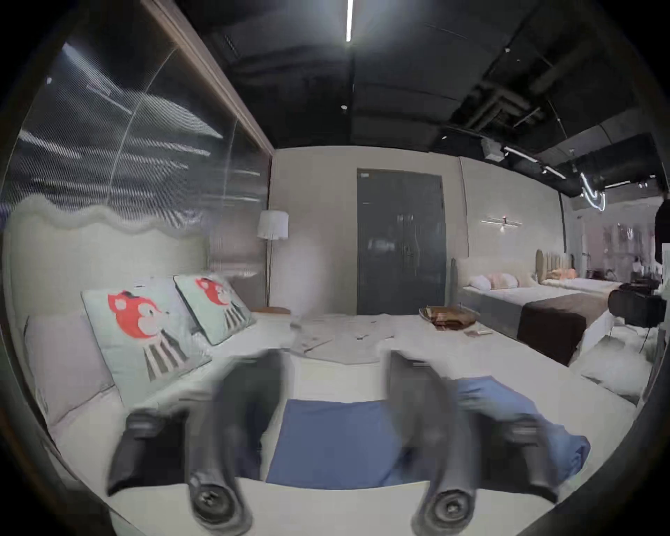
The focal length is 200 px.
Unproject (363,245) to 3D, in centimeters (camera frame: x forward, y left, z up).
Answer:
(291.9, -40.9, 33.6)

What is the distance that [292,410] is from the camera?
428 mm

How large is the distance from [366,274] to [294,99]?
321.8 cm

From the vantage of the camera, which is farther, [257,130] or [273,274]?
[273,274]

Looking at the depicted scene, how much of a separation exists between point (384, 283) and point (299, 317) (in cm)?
191.4

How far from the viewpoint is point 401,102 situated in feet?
5.727

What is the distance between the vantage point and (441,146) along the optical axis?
2.821 meters

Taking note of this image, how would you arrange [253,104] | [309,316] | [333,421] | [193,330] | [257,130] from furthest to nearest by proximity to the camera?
1. [253,104]
2. [257,130]
3. [309,316]
4. [193,330]
5. [333,421]

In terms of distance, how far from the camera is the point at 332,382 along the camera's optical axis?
1.871 feet

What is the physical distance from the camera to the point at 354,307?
2950 mm

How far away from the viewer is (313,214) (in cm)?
291.2

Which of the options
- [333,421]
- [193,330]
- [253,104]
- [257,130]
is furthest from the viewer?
[253,104]

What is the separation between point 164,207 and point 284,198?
6.955ft

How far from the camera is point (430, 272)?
2913 millimetres

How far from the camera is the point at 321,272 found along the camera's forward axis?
9.607ft

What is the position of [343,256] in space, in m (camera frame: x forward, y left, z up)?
(2.922, -0.118, 0.168)

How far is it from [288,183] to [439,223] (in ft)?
8.221

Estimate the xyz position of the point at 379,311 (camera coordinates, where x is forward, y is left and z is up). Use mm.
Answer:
(2955, -680, -673)

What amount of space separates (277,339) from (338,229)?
222.4 centimetres

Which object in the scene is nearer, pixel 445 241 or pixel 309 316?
pixel 309 316

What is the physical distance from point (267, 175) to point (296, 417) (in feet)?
10.527

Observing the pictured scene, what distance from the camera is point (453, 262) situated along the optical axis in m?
2.793

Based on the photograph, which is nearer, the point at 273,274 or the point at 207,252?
the point at 207,252
